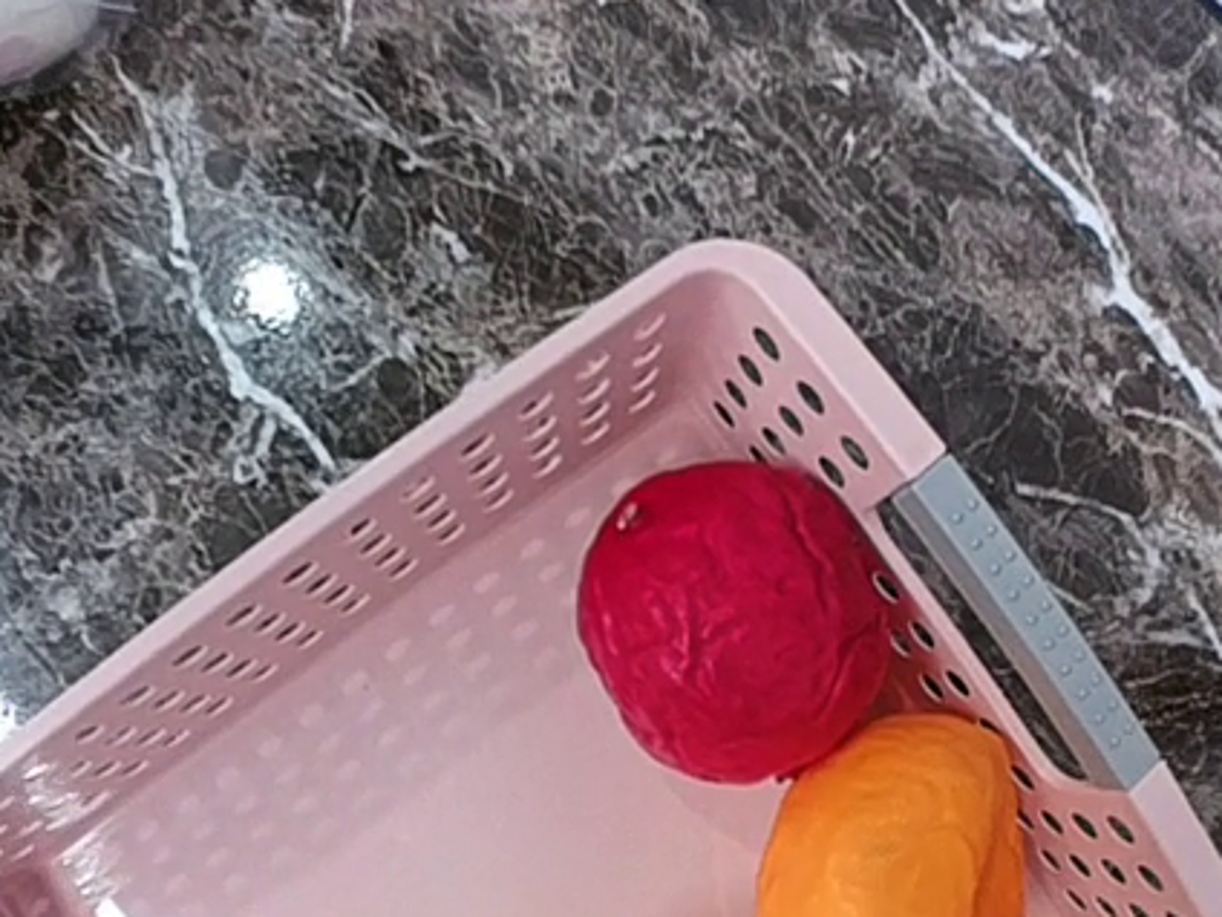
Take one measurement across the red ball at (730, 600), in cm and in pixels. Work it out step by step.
True size ≈ 7.0 cm
Edges: (660, 476), (819, 758)
Apparent size = sqrt((819 - 660)^2 + (758 - 476)^2) = 324 px
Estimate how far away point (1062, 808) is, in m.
0.204
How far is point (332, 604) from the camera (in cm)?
23.0
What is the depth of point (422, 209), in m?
0.288
